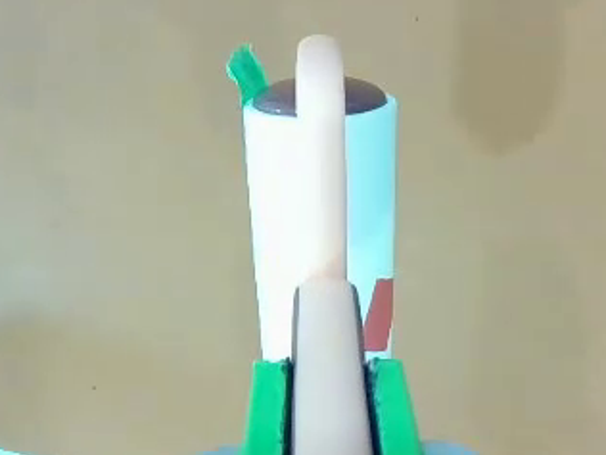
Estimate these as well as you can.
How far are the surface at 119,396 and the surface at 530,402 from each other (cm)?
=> 30.6 cm
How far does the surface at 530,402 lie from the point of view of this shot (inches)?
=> 15.7 in
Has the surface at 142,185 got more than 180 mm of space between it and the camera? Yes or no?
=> yes
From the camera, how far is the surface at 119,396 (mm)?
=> 516 mm
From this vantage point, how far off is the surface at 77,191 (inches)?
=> 18.5 in
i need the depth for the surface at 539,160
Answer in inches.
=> 14.0 in
